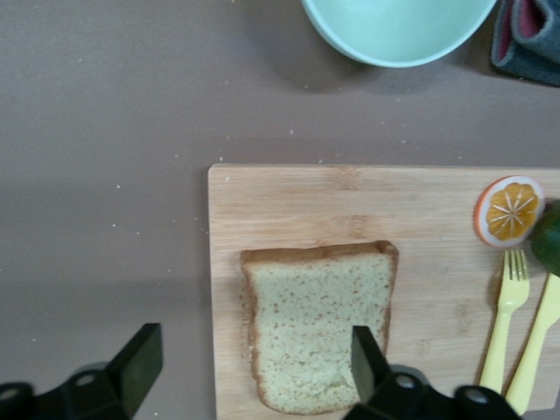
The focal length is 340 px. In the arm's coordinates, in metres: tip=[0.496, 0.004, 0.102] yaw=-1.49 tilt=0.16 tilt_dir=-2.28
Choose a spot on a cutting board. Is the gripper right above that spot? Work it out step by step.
Cutting board: pixel (263, 206)
Going straight down, the gripper lands at: (253, 273)
Error right in the picture ≈ 0.010 m
Error up in the picture ≈ 0.043 m
Picture right, in the arm's axes = (cos(yaw), sin(yaw)) = (cos(-1.49), sin(-1.49)) = (0.081, -0.997)
Picture up, in the arm's axes = (-sin(yaw), cos(yaw)) = (0.997, 0.081)
Move = error right × picture right + error up × picture up = 0.010 × (0.081, -0.997) + 0.043 × (0.997, 0.081) = (0.044, -0.006) m
Target = tip + move = (0.496, 0.004) + (0.044, -0.006) = (0.540, -0.002) m
Distance to move = √(0.044² + (-0.006)²) = 0.044 m
Lined up (within 0.02 m)? 0.044 ≥ 0.02, so no
